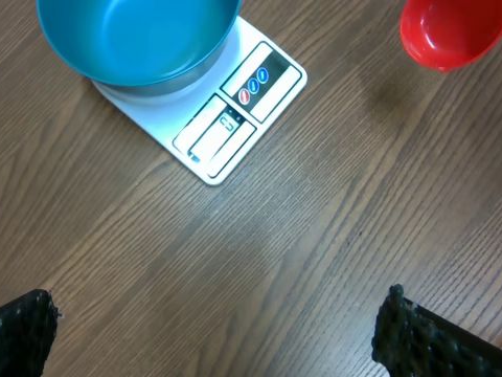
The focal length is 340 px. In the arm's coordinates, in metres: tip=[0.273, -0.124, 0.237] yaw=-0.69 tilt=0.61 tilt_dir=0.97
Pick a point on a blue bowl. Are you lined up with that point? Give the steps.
Blue bowl: pixel (132, 42)
Spot straight below the gripper: (234, 261)
Gap right in the picture: about -0.101 m
Gap up in the picture: about 0.212 m
Picture right, in the arm's axes = (cos(yaw), sin(yaw)) = (cos(-0.69), sin(-0.69)) = (0.771, -0.637)
Picture up, in the arm's axes = (-sin(yaw), cos(yaw)) = (0.637, 0.771)
Move = gap right * picture right + gap up * picture up = -0.101 * (0.771, -0.637) + 0.212 * (0.637, 0.771) = (0.057, 0.228) m
Target = tip + move = (0.273, -0.124) + (0.057, 0.228) = (0.330, 0.104) m
Length of the move = sqrt(0.057^2 + 0.228^2) = 0.235 m
Lined up (within 0.02 m)? 0.235 >= 0.02, so no
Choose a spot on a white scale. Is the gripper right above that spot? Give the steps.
White scale: pixel (206, 120)
Spot straight below the gripper: (234, 261)
Gap right in the picture: about -0.027 m
Gap up in the picture: about 0.137 m
Picture right, in the arm's axes = (cos(yaw), sin(yaw)) = (cos(-0.69), sin(-0.69)) = (0.771, -0.637)
Picture up, in the arm's axes = (-sin(yaw), cos(yaw)) = (0.637, 0.771)
Move = gap right * picture right + gap up * picture up = -0.027 * (0.771, -0.637) + 0.137 * (0.637, 0.771) = (0.066, 0.123) m
Target = tip + move = (0.273, -0.124) + (0.066, 0.123) = (0.339, -0.001) m
Length of the move = sqrt(0.066^2 + 0.123^2) = 0.140 m
Lined up (within 0.02 m)? 0.140 >= 0.02, so no
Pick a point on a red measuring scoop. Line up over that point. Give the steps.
Red measuring scoop: pixel (453, 29)
Spot straight below the gripper: (234, 261)
Gap right in the picture: about 0.160 m
Gap up in the picture: about 0.172 m
Picture right, in the arm's axes = (cos(yaw), sin(yaw)) = (cos(-0.69), sin(-0.69)) = (0.771, -0.637)
Picture up, in the arm's axes = (-sin(yaw), cos(yaw)) = (0.637, 0.771)
Move = gap right * picture right + gap up * picture up = 0.160 * (0.771, -0.637) + 0.172 * (0.637, 0.771) = (0.233, 0.031) m
Target = tip + move = (0.273, -0.124) + (0.233, 0.031) = (0.506, -0.093) m
Length of the move = sqrt(0.233^2 + 0.031^2) = 0.235 m
Already lined up (within 0.02 m)? 0.235 >= 0.02, so no
